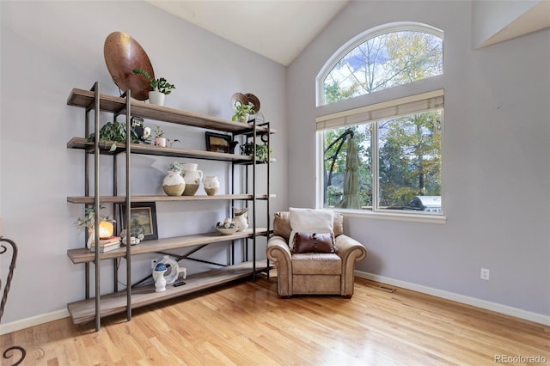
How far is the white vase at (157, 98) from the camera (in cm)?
258.0
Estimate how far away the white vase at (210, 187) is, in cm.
308.0
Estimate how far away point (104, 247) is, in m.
2.301
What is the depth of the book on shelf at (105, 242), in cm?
232.5
